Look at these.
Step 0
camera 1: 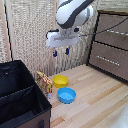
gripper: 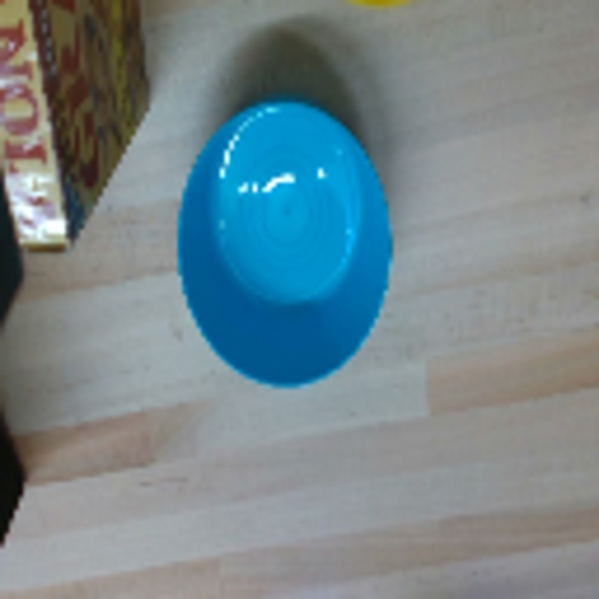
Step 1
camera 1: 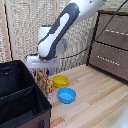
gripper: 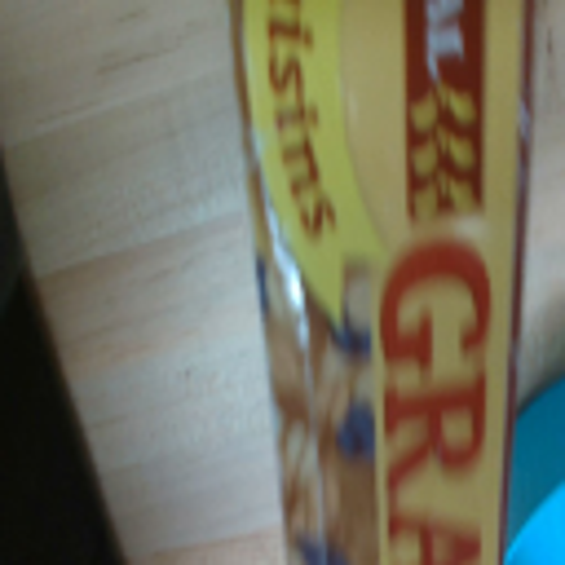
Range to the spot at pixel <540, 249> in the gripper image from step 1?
7.8 in.
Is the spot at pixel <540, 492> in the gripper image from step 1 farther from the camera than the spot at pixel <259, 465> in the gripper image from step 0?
No.
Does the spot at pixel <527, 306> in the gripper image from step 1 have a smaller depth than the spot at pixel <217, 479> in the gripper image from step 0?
Yes.
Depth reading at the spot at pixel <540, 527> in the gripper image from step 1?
9.4 in.
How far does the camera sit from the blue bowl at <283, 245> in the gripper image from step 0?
13.9 in.
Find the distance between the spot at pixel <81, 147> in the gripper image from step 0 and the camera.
9.5 in.
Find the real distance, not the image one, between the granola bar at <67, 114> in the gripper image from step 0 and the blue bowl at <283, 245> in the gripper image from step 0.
5.9 in.
